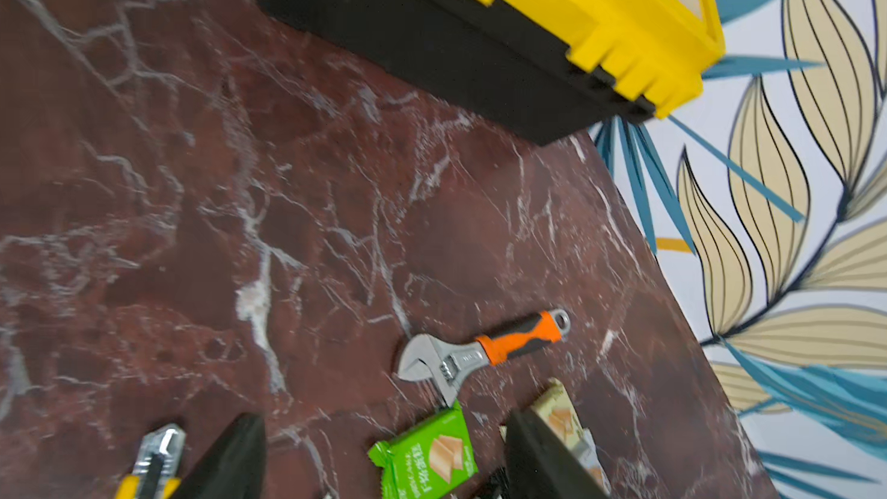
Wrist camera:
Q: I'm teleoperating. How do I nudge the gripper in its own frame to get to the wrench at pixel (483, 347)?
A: You'd move 8.2 centimetres right, 16.7 centimetres down and 18.5 centimetres forward.
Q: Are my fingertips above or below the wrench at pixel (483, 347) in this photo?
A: The fingertips appear below the wrench at pixel (483, 347) in the photo.
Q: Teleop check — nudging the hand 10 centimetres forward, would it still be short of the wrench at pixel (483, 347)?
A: yes
